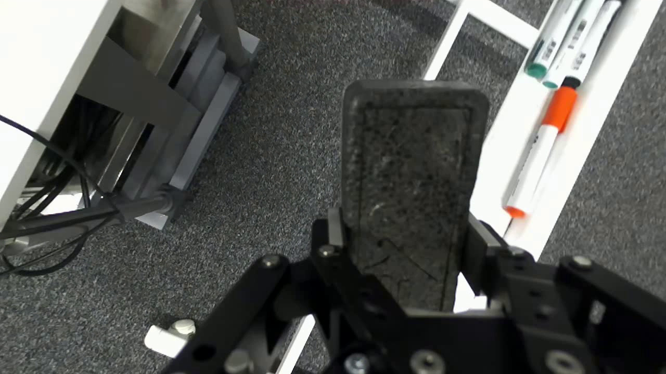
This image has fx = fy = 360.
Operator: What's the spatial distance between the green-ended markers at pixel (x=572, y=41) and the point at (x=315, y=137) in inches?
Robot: 32.2
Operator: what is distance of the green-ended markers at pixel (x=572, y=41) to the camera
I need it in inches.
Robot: 13.6
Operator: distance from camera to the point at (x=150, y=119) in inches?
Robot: 27.2
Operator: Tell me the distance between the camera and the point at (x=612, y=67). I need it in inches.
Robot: 13.7
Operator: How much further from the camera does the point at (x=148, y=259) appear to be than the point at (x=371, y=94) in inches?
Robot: 36.7
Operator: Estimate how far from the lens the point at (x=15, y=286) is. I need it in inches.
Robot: 40.1
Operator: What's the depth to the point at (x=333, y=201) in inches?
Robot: 44.4
